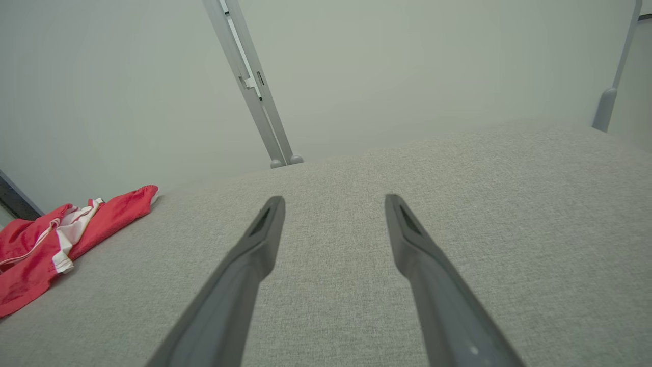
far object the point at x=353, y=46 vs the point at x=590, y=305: The point at x=353, y=46.
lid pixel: Not found.
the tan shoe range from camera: No tan shoe in view.
